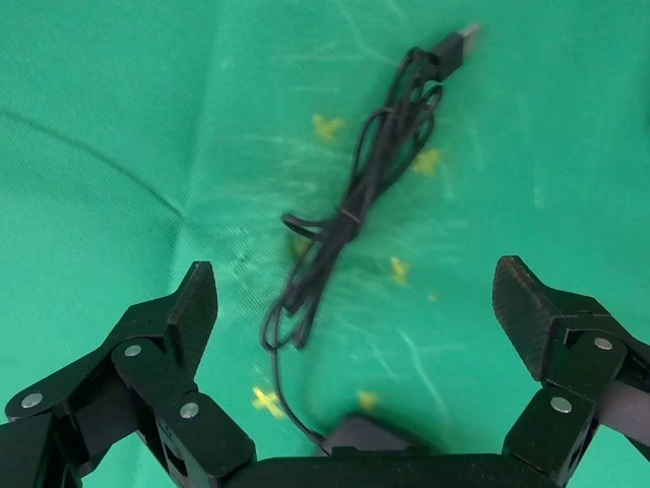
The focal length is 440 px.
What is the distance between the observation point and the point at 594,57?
0.804 feet

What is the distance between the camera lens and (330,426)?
275 millimetres

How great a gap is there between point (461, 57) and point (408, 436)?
0.754 feet

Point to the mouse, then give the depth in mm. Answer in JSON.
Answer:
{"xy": [369, 435], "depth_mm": 274}

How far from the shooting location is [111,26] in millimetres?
200

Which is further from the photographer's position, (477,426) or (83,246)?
(477,426)

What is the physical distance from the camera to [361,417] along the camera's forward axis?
274 mm

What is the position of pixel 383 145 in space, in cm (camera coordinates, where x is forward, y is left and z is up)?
(23.1, -3.0, 5.1)

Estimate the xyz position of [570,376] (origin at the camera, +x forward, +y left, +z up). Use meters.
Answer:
(0.089, -0.050, -0.027)

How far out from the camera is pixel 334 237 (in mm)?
236

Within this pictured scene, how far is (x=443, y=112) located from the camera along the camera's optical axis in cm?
24.1

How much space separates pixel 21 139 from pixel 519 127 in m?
0.253

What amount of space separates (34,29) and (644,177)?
1.101 feet

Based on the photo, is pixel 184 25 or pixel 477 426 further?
pixel 477 426

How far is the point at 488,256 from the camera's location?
0.879 ft

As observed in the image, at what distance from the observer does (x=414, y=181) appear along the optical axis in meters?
0.247

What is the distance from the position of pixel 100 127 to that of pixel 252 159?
7.1 cm
